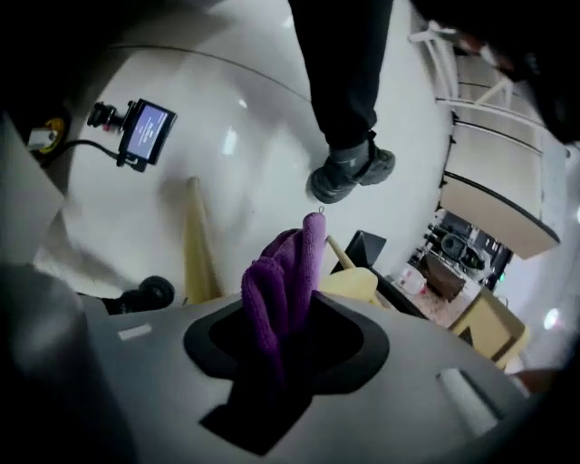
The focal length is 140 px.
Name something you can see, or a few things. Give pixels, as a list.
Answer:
- leg (198, 246)

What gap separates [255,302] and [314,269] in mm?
48

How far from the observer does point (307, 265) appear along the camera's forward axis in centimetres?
10.0

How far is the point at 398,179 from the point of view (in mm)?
614

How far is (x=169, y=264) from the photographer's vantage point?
317 mm

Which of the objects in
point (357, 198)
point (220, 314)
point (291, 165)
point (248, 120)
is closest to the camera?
point (220, 314)

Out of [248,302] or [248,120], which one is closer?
[248,302]

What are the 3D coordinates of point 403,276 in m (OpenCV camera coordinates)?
(1.364, 0.545, 1.313)

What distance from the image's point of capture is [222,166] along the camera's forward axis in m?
0.272

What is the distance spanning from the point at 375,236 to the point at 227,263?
0.752 meters

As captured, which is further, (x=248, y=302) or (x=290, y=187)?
(x=290, y=187)

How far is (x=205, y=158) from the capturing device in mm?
248

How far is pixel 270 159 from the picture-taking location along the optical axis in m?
0.309

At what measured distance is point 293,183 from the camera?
36.8 centimetres

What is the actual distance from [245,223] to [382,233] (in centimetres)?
84.6

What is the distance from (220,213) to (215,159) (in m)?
0.130

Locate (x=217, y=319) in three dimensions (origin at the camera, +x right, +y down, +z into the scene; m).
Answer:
(-0.041, 0.050, 0.064)

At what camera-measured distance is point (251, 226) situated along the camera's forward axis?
1.236ft
